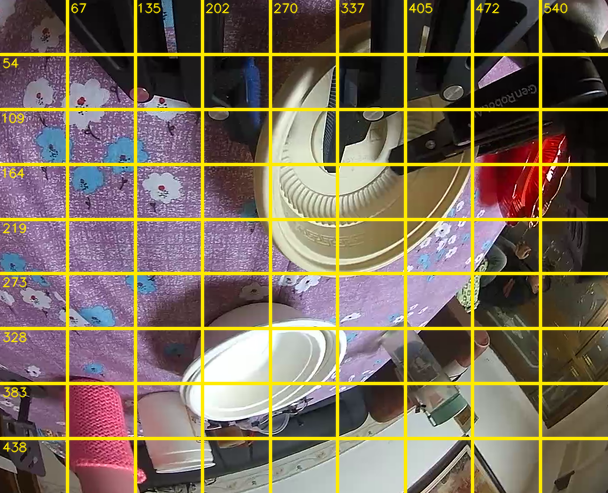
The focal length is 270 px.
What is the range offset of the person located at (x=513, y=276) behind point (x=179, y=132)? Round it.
1.73 metres.
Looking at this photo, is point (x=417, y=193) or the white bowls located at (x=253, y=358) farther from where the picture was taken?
The white bowls located at (x=253, y=358).
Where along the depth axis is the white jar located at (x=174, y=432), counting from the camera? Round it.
0.23 metres.
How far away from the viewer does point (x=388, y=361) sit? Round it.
1.53 metres.
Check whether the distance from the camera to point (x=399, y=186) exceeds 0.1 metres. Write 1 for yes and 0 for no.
1
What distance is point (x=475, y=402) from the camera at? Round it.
1.94 metres.
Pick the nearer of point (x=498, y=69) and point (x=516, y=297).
Point (x=498, y=69).
